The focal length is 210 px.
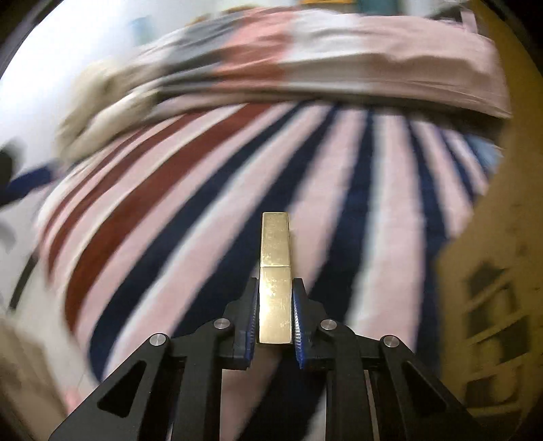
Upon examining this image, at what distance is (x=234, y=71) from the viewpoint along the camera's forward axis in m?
0.347

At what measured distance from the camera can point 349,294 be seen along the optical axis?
11.8 centimetres

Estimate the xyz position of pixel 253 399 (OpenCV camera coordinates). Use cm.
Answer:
(-0.9, 9.0, 8.5)

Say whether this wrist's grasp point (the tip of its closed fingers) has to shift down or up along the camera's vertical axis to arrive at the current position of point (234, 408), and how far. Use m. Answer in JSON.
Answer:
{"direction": "down", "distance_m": 0.060}

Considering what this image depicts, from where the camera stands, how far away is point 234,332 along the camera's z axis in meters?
0.075

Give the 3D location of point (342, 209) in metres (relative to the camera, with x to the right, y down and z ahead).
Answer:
(0.058, -0.018, 0.161)

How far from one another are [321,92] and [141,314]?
0.437 m

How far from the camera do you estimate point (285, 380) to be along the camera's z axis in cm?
9.0

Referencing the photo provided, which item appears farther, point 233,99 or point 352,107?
point 233,99

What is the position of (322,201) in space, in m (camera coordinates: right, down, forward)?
(0.043, -0.025, 0.170)

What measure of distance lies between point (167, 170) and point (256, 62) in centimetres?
30.5

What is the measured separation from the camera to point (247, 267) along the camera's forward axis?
0.140m

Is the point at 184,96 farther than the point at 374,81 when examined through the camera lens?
Yes

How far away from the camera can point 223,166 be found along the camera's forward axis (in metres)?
0.227

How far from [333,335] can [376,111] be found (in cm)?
39.9

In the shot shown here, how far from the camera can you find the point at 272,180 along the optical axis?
7.72 inches

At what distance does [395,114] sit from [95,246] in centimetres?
51.1

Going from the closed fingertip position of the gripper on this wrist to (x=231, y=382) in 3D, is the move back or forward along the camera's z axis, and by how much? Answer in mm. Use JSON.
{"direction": "back", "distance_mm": 37}

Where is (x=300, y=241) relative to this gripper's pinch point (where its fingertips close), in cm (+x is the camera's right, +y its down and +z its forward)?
(2.0, -2.9, 1.9)

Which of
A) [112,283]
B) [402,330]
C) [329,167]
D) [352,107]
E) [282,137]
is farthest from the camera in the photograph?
[352,107]

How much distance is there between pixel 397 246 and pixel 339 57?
0.355 meters

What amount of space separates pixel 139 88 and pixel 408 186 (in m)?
0.696

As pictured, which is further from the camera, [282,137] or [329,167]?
[282,137]

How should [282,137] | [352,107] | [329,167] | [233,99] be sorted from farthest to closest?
[233,99] → [352,107] → [282,137] → [329,167]

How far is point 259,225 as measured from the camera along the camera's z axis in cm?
16.3

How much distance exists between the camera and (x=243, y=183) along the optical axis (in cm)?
20.0

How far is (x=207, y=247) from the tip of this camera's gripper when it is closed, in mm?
61
